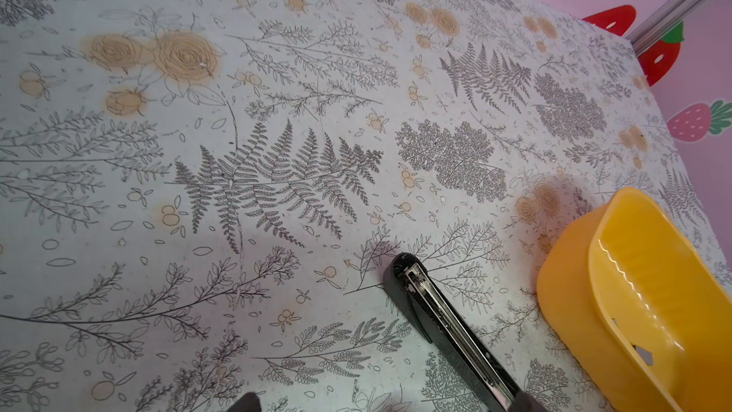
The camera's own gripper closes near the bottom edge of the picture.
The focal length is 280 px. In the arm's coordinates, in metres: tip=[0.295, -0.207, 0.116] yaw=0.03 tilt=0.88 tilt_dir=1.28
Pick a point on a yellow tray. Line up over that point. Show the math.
Yellow tray: pixel (629, 290)
Where the gripper would land: (326, 384)
Offset right in the image ≈ 0.344 m
Offset up in the image ≈ 0.082 m
Image right, in the arm's axes = (cos(yaw), sin(yaw)) = (cos(0.03), sin(0.03)) = (1.000, 0.030)
Image up, in the arm's axes = (-sin(yaw), cos(yaw)) = (-0.030, 1.000)
Move = offset right × image right + offset up × image up = 0.344 × (1.000, 0.030) + 0.082 × (-0.030, 1.000) = (0.342, 0.092) m
New position = tip + move = (0.295, -0.207) + (0.342, 0.092) = (0.637, -0.115) m
Distance to move = √(0.342² + 0.092²) = 0.354 m
Lined up to begin with (within 0.02 m)? 0.354 ≥ 0.02, so no
